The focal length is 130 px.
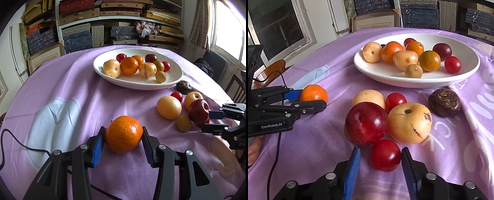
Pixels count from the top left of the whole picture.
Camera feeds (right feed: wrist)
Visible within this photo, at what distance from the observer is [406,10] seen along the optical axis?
3.745ft

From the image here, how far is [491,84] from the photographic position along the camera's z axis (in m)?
0.171

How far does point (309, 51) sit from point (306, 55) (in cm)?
6.2

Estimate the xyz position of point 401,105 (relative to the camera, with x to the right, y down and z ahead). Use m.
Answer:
(0.032, 0.006, 0.139)

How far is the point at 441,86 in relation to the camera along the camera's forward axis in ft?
0.564

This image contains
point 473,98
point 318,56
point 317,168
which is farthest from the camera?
point 318,56

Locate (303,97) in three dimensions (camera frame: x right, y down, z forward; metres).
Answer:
(-0.107, -0.006, 0.193)

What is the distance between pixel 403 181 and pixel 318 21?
1643 mm

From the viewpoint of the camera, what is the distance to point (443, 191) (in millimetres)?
52

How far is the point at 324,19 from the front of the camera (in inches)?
51.12

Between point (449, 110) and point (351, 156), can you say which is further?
point (449, 110)

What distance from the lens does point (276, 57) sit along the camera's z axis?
1090mm

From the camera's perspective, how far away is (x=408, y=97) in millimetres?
192

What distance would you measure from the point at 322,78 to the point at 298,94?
8.8cm

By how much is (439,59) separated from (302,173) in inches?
10.56

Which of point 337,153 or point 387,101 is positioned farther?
point 387,101

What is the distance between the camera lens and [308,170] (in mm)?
137
